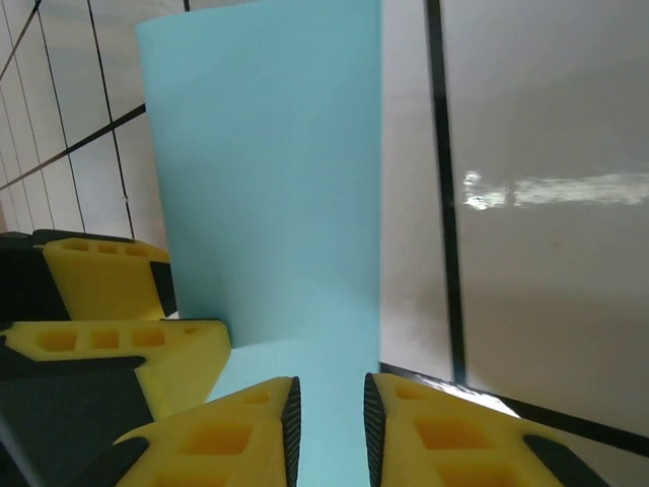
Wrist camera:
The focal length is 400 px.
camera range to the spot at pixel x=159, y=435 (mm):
64
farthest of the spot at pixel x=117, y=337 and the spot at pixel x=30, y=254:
spot at pixel x=30, y=254
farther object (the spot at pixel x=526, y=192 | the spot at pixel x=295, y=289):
spot at pixel x=295, y=289
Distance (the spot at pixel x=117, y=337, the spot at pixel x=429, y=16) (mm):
120
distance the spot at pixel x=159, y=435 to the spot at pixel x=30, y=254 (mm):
124
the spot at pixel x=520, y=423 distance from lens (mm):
66
